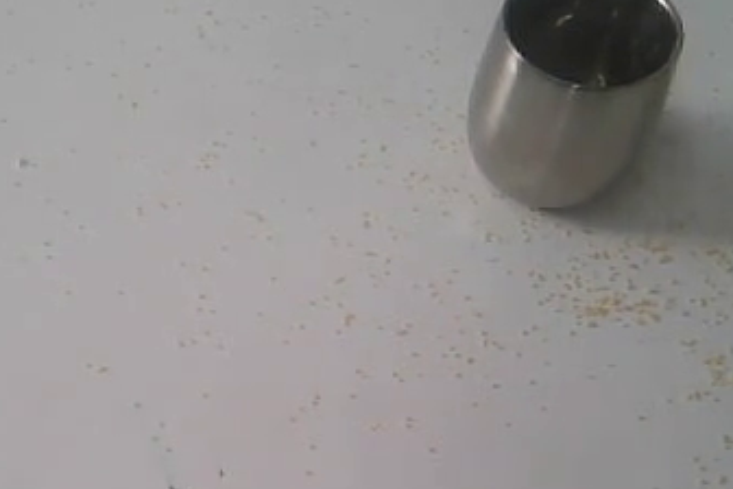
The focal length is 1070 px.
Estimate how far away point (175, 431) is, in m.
0.41
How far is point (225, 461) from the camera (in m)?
0.41
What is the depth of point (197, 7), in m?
0.53
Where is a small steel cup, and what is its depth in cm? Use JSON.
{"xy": [581, 53], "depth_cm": 44.6}
